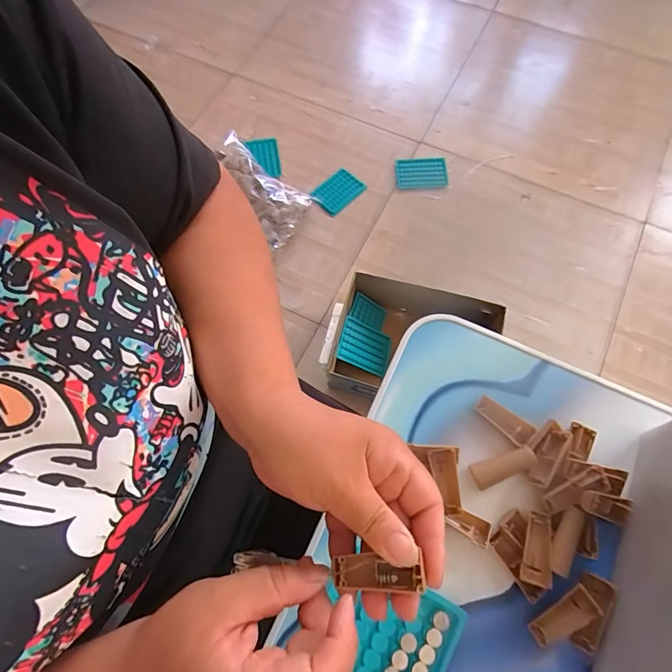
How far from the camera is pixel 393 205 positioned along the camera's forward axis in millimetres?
1065

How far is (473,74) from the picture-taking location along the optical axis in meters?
1.245

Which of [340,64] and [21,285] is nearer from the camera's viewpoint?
[21,285]

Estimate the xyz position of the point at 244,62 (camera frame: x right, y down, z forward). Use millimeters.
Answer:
(-266, -796, 1197)

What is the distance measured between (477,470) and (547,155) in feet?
3.545

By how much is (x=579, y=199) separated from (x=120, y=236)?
3.950 ft

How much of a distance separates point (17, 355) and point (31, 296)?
2.8 cm

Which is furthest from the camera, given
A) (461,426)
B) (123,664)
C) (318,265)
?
(318,265)

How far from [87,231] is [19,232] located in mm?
25

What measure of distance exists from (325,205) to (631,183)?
83.2 cm

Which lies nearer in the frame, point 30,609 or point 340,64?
point 30,609

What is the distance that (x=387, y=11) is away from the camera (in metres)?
1.351

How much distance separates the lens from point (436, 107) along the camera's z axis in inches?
46.72

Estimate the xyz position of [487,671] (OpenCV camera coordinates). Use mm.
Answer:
(108, 239, 293)

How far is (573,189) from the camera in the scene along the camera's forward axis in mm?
1096

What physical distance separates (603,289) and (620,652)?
91.0cm

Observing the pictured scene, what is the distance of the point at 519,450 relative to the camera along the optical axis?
33.5cm

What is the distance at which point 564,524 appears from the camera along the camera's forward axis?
31.2cm

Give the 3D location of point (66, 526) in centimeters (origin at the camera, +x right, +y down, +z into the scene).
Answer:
(-13.2, 9.3, 20.1)

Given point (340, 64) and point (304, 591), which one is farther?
point (340, 64)

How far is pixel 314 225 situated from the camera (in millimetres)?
1034

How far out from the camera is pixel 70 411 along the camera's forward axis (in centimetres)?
20.0

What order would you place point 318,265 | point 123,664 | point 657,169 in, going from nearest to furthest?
point 123,664 → point 318,265 → point 657,169
